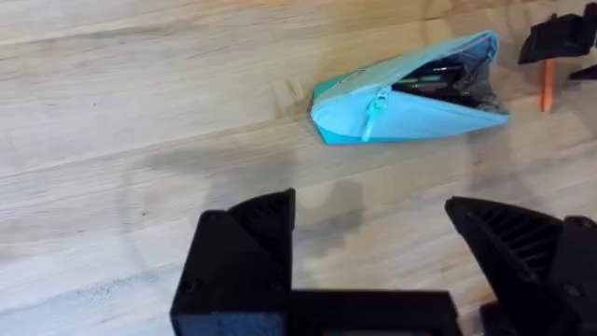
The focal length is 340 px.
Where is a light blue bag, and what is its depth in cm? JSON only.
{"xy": [364, 112], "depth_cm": 37.4}
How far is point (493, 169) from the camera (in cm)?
48.8
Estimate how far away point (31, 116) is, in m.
0.370
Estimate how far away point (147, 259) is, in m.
0.391
